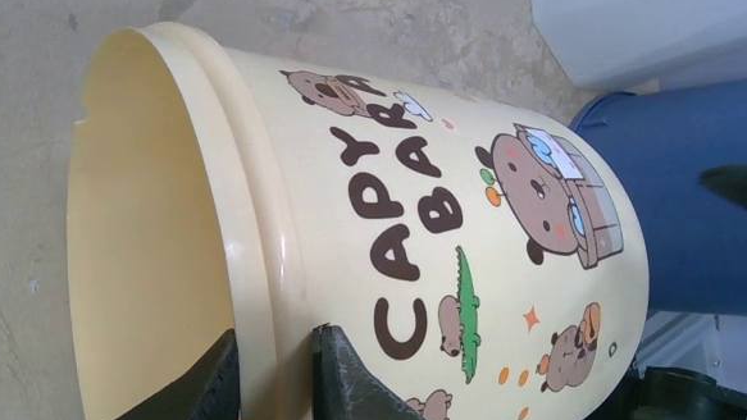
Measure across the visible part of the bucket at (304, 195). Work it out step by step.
True size ≈ 27.7 cm
Opposite edges: (68, 249), (616, 384)
Size in the image = √((616 - 68)² + (384 - 249)²) = 564 px
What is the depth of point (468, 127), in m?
0.226
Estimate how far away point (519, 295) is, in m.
0.205
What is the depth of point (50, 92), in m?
0.321
